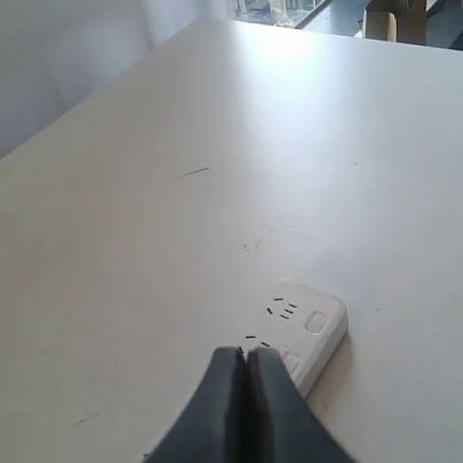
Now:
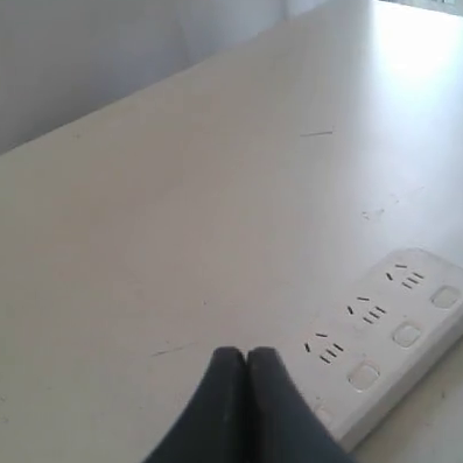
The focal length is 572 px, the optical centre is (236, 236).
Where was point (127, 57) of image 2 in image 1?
[2, 117]
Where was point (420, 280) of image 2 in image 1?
[294, 310]
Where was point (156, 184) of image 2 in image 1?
[53, 246]
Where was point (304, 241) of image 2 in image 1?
[197, 283]
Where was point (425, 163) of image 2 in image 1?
[292, 189]
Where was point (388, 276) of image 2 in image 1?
[269, 311]
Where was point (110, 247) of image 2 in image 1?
[17, 320]
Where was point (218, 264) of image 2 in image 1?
[123, 319]
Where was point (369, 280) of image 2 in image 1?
[254, 315]
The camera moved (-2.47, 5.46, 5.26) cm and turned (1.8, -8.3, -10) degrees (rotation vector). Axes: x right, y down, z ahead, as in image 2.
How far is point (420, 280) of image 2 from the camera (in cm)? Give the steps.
Same point in image 1: (294, 310)
Lens distortion: small
With the camera's turn undone = (294, 310) rotated by (-1.8, 8.3, 10) degrees = (364, 347)
Parallax in y = 347 - 280 = 67 px
Pixels from centre = 347 - 236 = 111 px
Depth = (focal length · move down - pixels from centre · move ahead) / parallax = (572 · 5.46 - 111 · 5.26) / 67 = (3123.12 - 583.86) / 67 = 2539.26 / 67 = 37.9 cm
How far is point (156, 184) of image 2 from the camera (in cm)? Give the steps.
Same point in image 1: (53, 246)
Lens distortion: small
With the camera's turn undone = (53, 246) rotated by (-1.8, 8.3, 10) degrees = (140, 239)
Parallax in y = 239 - 184 = 55 px
Pixels from centre = 239 - 236 = 3 px
Depth = (focal length · move down - pixels from centre · move ahead) / parallax = (572 · 5.46 - 3 · 5.26) / 55 = (3123.12 - 15.78) / 55 = 3107.34 / 55 = 56.5 cm
